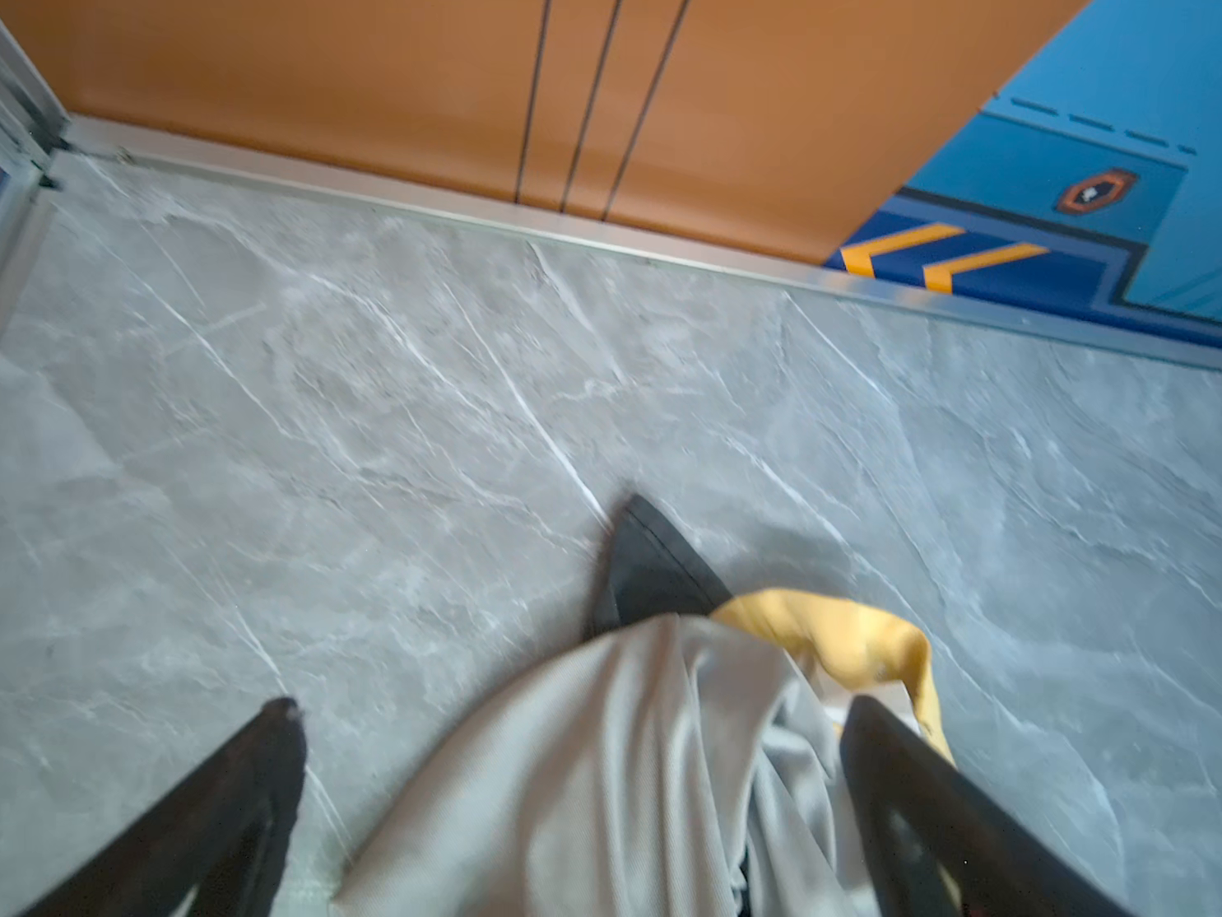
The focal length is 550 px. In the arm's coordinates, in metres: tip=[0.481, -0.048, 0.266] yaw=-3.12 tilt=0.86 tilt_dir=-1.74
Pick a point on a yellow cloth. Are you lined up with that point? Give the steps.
Yellow cloth: at (861, 644)
Going straight down, the gripper lands at: (482, 672)
Gap right in the image: about 0.215 m
Gap up in the image: about 0.013 m
Image right, in the arm's axes = (cos(yaw), sin(yaw)) = (cos(-3.12), sin(-3.12)) = (-1.000, -0.022)
Image up, in the arm's axes = (-sin(yaw), cos(yaw)) = (0.022, -1.000)
Move = gap right * image right + gap up * image up = 0.215 * (-1.000, -0.022) + 0.013 * (0.022, -1.000) = (-0.215, -0.018) m
Goal = tip + move = (0.481, -0.048) + (-0.215, -0.018) = (0.266, -0.066) m
Distance to move = sqrt((-0.215)^2 + (-0.018)^2) = 0.216 m
Lined up (within 0.02 m)? 0.216 >= 0.02, so no
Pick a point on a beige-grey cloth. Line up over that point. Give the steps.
Beige-grey cloth: at (642, 778)
Going straight down, the gripper lands at: (482, 672)
Gap right in the image: about 0.074 m
Gap up in the image: about -0.042 m
Image right, in the arm's axes = (cos(yaw), sin(yaw)) = (cos(-3.12), sin(-3.12)) = (-1.000, -0.022)
Image up, in the arm's axes = (-sin(yaw), cos(yaw)) = (0.022, -1.000)
Move = gap right * image right + gap up * image up = 0.074 * (-1.000, -0.022) + (-0.042) * (0.022, -1.000) = (-0.075, 0.040) m
Goal = tip + move = (0.481, -0.048) + (-0.075, 0.040) = (0.406, -0.008) m
Distance to move = sqrt((-0.075)^2 + 0.040^2) = 0.085 m
Lined up before moving (within 0.02 m)? 0.085 >= 0.02, so no
